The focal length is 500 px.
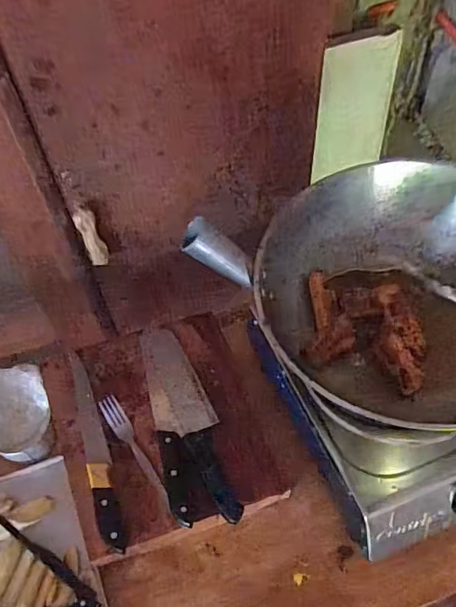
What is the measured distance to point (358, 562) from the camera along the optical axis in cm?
55.0

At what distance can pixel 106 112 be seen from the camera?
0.757 metres

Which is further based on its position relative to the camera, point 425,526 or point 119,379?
point 119,379

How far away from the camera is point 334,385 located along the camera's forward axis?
55.9 centimetres

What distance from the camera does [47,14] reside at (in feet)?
2.186

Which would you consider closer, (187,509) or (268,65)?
(187,509)

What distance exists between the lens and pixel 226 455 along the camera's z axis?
57.8 centimetres

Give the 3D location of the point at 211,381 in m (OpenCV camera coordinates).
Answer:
(-0.022, 0.116, 0.664)

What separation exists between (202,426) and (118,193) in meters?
0.405

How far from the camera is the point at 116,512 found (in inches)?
21.53

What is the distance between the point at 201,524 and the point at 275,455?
13.1cm

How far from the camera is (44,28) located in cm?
67.2

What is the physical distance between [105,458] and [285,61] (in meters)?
0.587

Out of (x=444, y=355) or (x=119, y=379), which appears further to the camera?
(x=119, y=379)

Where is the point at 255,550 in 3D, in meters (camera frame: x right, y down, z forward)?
(0.035, 0.313, 0.560)

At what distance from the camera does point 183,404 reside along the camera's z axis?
63.6cm

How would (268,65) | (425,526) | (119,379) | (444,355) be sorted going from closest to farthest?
(425,526), (444,355), (119,379), (268,65)

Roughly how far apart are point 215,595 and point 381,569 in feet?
0.682

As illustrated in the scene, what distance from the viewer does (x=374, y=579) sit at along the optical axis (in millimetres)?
540

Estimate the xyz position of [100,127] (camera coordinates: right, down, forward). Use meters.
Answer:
(-0.171, -0.212, 0.764)

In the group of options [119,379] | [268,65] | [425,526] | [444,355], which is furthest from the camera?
[268,65]

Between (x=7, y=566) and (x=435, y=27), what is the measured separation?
1.726m

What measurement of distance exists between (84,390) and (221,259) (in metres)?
0.277
